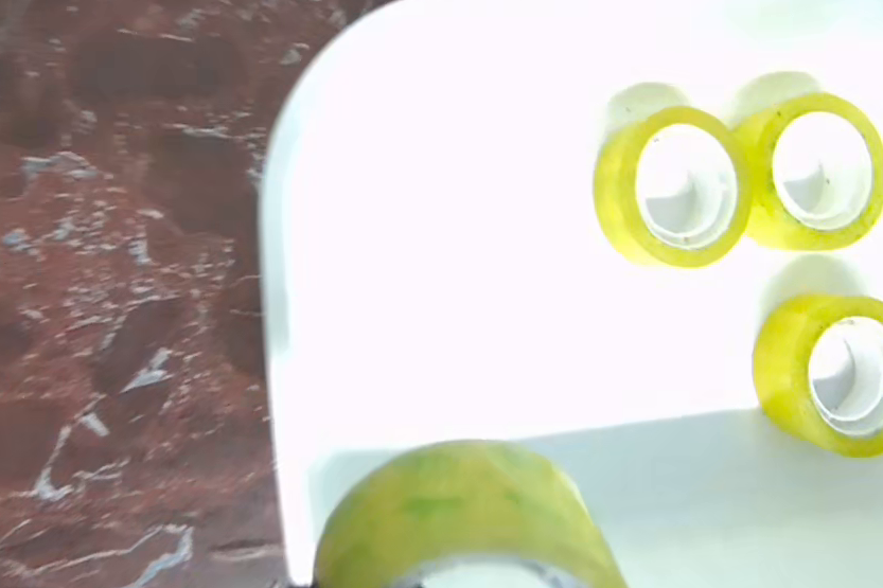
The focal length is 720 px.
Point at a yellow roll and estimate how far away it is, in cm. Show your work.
Position in the image: (828, 223)
Edges: (807, 94), (821, 250)
Size in the image = sqrt((821 - 807)^2 + (250 - 94)^2) = 157 px
True size ≈ 4.7 cm
Distance from the camera = focal length * true size / size in the image = 720 * 4.7 / 157 = 21.6 cm
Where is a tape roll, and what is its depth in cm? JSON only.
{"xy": [834, 351], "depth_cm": 24.8}
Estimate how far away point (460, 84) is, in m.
0.222
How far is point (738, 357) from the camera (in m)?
0.242
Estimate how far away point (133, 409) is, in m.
0.219
